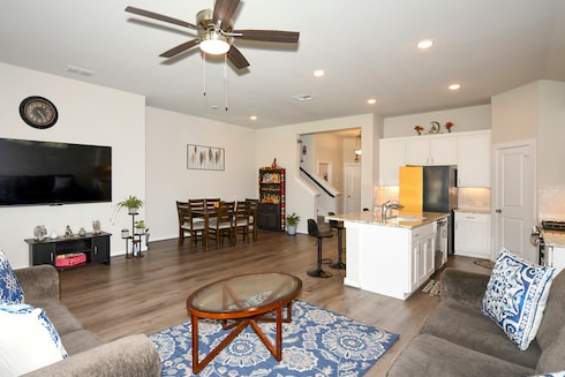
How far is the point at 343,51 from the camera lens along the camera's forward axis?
3607mm

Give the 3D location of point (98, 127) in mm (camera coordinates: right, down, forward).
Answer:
(-3136, -1041, 4771)

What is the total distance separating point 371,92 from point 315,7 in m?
2.97

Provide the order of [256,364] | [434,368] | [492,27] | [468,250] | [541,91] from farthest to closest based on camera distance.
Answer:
[468,250], [541,91], [492,27], [256,364], [434,368]

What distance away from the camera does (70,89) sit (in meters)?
4.39

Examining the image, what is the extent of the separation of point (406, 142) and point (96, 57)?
6.03 m

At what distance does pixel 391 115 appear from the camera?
24.1ft

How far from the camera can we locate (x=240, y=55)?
2.68 m

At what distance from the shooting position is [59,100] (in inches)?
169

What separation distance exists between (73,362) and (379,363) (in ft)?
6.93

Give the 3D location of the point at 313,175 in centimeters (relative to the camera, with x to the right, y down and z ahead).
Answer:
(89, -42, 946)

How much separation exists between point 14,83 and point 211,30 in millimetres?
3673

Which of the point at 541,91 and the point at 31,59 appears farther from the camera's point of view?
the point at 541,91

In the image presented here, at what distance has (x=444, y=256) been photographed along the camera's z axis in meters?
5.48

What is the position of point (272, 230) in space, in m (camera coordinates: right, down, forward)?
(-0.32, 1.12, 8.35)

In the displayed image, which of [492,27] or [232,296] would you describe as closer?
[232,296]

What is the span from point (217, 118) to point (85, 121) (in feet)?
10.5

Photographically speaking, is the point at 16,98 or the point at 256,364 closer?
the point at 256,364

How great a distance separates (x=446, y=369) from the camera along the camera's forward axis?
1.56 meters

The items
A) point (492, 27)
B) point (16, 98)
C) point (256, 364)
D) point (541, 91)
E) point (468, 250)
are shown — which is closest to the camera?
point (256, 364)

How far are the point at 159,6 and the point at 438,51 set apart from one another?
3.12 meters

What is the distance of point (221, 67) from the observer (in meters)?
4.07

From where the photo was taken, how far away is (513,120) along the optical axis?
17.5ft
